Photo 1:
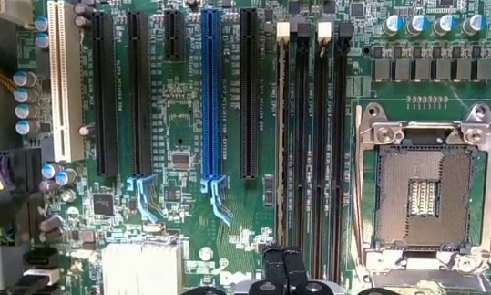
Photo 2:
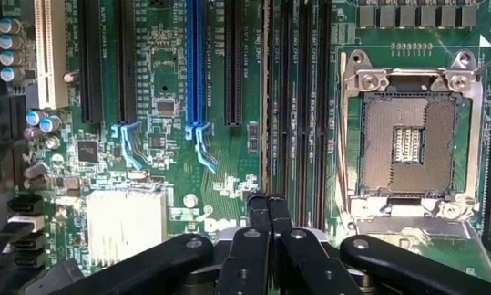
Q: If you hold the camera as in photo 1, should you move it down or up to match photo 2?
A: Down.
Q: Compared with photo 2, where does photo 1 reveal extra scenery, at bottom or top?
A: Top.
